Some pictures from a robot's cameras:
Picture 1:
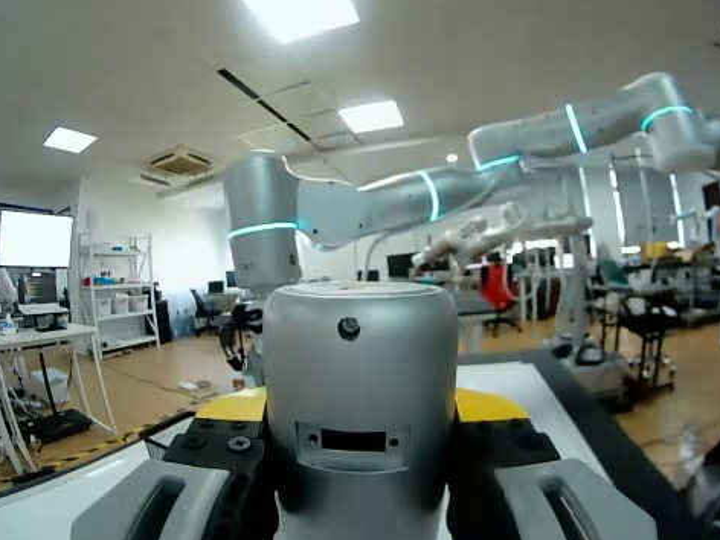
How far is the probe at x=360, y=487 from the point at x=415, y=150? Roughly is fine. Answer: Around 14 feet, point to point.
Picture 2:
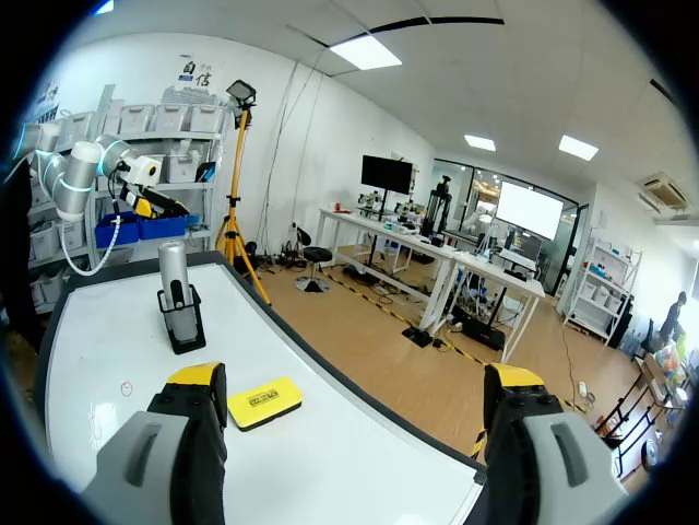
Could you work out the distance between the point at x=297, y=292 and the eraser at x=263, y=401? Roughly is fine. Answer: They're about 6 feet apart.
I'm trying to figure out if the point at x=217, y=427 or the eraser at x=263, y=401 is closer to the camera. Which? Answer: The point at x=217, y=427 is closer to the camera.
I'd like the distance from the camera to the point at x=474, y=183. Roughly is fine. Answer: Close to 16 feet.
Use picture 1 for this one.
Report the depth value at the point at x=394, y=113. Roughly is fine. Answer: Around 10 feet.
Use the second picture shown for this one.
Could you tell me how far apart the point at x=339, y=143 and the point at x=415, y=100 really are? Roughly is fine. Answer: Estimated: 5 feet.
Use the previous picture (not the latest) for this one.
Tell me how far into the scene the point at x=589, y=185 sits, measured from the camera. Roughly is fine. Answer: 13 feet.
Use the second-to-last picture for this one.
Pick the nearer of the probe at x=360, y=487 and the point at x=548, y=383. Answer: The closer one is the probe at x=360, y=487.
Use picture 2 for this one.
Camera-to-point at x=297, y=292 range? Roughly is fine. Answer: Approximately 7 feet.
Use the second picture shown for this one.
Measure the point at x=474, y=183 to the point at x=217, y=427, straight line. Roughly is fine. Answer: Just about 20 feet.
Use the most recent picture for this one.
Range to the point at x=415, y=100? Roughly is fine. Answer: About 9 feet from the camera.
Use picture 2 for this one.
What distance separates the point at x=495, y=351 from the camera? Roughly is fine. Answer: The point at x=495, y=351 sits about 6 feet away.
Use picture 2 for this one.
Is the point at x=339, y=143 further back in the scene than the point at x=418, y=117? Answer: No.
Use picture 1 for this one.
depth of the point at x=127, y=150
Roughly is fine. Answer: Depth: 10 feet.
